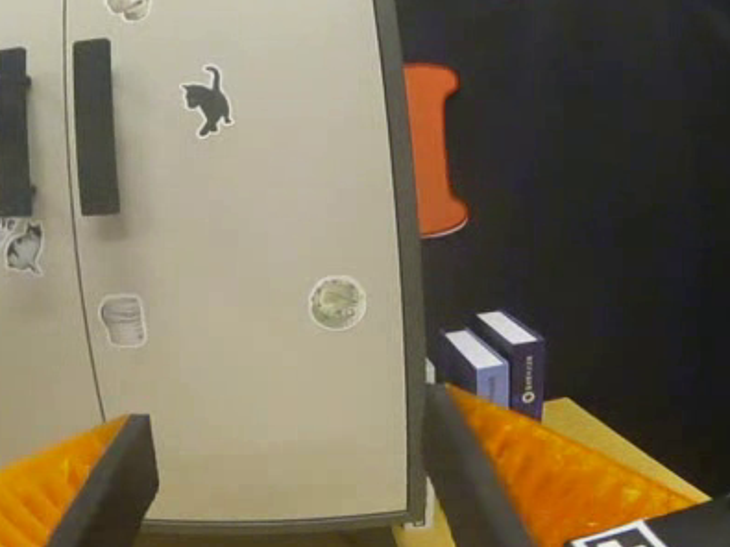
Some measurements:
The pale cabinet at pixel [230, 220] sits 416 mm from the camera.
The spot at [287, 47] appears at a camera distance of 396 mm.
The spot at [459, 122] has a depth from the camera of 938 mm.
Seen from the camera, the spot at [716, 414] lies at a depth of 1003 mm.
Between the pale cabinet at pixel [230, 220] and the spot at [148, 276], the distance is 78 mm.
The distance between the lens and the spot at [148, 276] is 418 mm.
